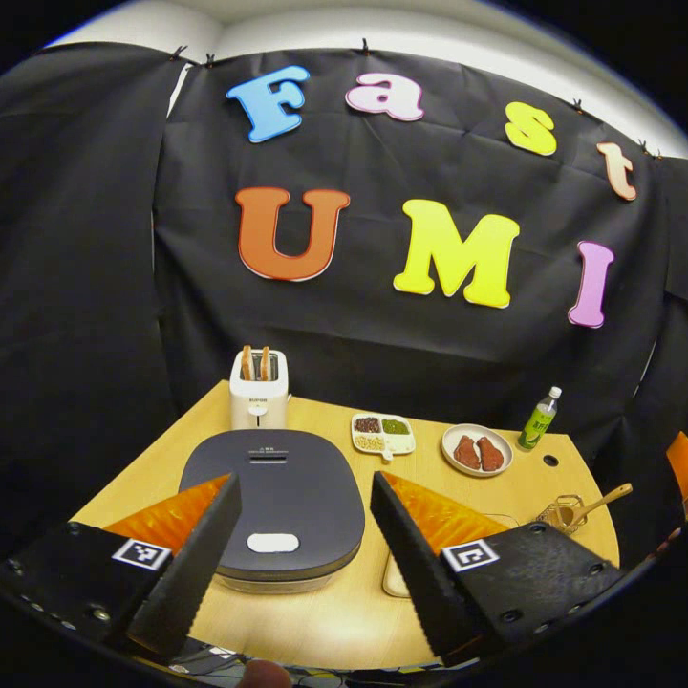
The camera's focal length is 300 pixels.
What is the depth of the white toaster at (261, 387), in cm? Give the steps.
Real span ≈ 11.4 cm
Edges: (229, 387), (289, 387)
Apparent span = 289 − 229 = 60 px
Depth = focal length × real span / apparent span = 300 × 11.4 / 60 = 57.0 cm
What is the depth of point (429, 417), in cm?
88.1
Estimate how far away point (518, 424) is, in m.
0.797
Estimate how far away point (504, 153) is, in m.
0.557
